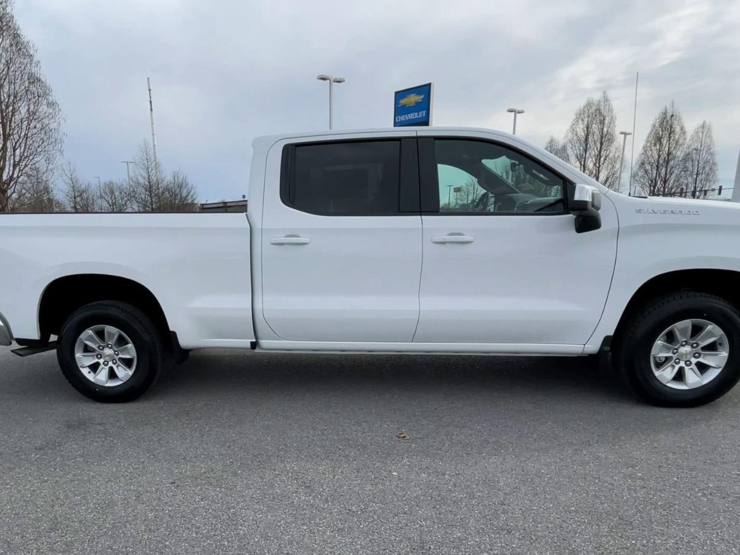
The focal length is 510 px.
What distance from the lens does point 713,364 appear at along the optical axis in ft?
11.8

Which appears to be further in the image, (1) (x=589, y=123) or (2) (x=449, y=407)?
(1) (x=589, y=123)

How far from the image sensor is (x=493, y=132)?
3.71 m

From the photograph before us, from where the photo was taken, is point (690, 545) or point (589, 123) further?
point (589, 123)

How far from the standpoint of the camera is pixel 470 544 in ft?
7.33

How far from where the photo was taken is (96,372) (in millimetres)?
3898

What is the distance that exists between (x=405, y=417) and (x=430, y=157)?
1.87m

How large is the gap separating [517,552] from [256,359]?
3381 millimetres

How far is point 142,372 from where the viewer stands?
12.6ft

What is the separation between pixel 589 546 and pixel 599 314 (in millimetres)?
1753

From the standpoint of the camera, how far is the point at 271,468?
9.47 ft

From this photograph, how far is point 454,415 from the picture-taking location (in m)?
3.59

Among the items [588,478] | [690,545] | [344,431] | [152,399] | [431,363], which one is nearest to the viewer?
[690,545]

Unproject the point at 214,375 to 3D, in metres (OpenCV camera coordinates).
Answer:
(-1.40, 0.88, 4.56)

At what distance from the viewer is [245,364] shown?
4880 mm

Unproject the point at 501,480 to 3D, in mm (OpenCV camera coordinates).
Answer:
(708, 1097, 2744)

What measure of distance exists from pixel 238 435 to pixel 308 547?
1244 millimetres

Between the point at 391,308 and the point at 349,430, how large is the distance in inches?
34.7

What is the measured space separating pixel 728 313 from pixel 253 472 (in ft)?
10.8

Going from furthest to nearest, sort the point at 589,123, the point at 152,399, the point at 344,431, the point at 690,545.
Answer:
the point at 589,123 > the point at 152,399 > the point at 344,431 > the point at 690,545

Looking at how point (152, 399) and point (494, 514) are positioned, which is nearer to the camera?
point (494, 514)

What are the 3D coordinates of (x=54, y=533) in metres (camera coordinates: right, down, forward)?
(-1.46, 1.18, 2.34)

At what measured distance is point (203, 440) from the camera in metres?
3.26
